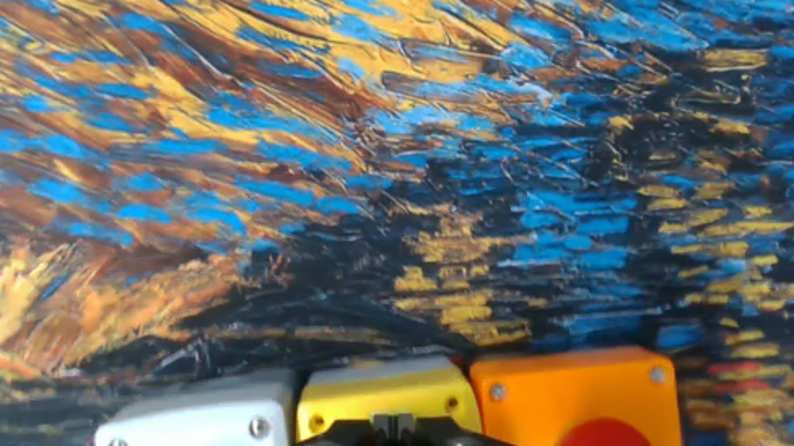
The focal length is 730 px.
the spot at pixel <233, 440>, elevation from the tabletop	7.0cm.
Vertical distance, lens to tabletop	35.0cm.
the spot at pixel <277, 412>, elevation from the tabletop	6.8cm.
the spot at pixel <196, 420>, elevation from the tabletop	6.9cm.
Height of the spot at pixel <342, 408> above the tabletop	6.2cm.
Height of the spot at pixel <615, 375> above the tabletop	6.4cm.
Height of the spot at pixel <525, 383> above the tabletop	6.4cm.
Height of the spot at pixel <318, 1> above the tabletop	0.0cm.
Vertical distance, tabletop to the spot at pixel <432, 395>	6.1cm.
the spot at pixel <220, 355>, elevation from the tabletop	0.0cm.
